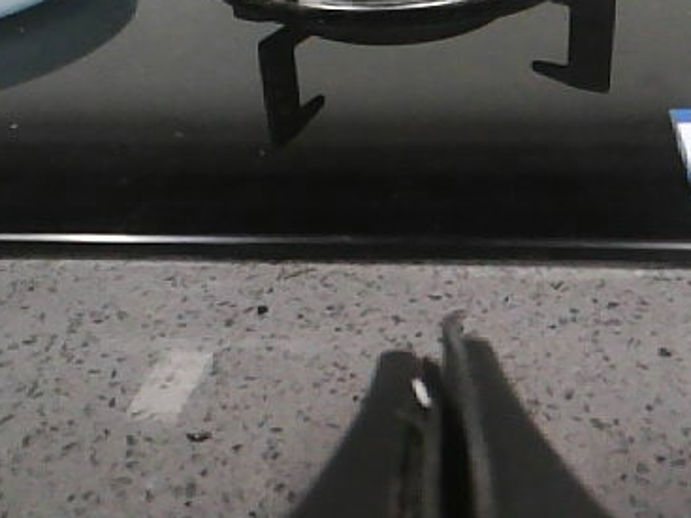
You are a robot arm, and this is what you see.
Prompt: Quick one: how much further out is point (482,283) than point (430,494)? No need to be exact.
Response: Around 14 cm.

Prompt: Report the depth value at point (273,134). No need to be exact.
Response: Around 28 cm.

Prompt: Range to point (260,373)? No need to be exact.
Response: Around 21 cm.

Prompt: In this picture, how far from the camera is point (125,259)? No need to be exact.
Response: Around 25 cm.

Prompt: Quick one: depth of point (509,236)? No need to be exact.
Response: Around 23 cm.

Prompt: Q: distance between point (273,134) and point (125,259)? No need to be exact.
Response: Around 6 cm.

